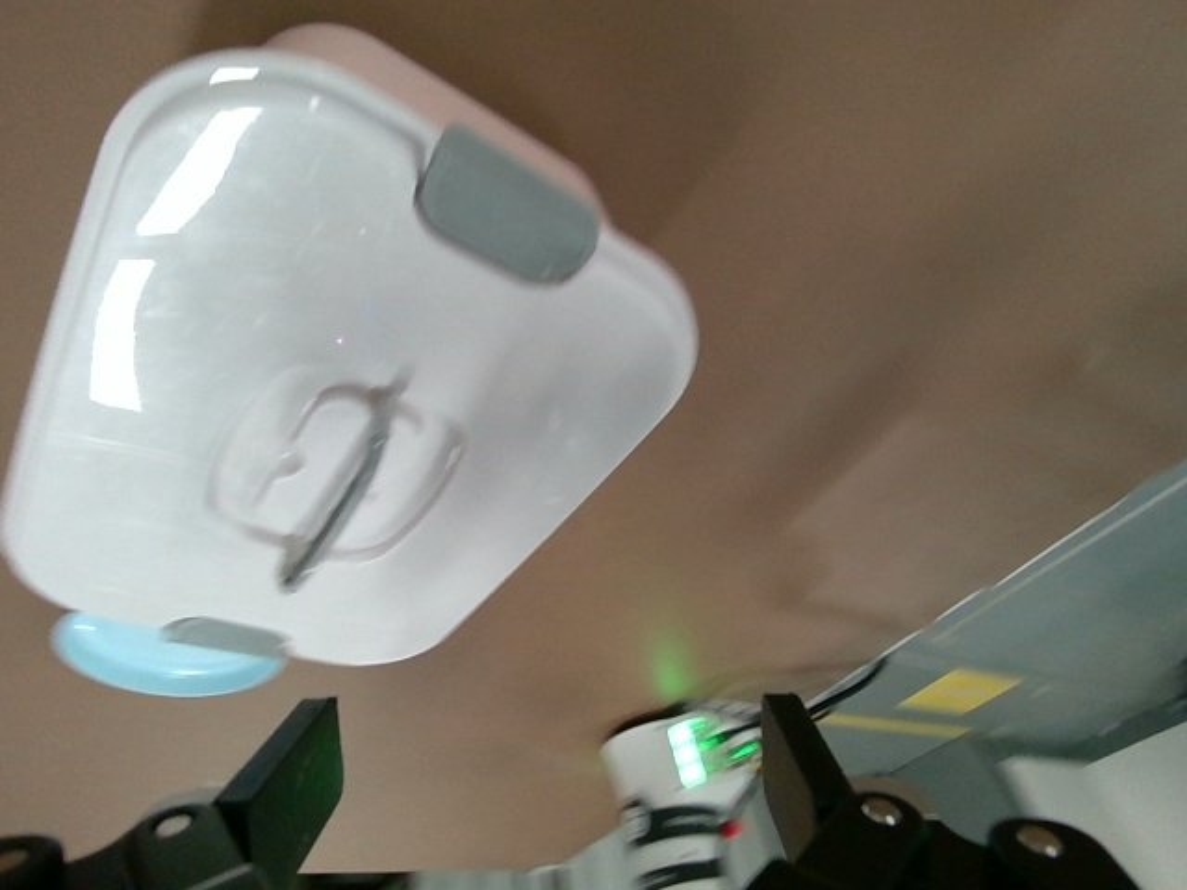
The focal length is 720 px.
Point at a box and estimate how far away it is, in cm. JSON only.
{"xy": [353, 353], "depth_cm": 28.7}
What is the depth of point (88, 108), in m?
0.346
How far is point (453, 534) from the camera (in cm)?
38.2
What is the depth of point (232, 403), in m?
0.298
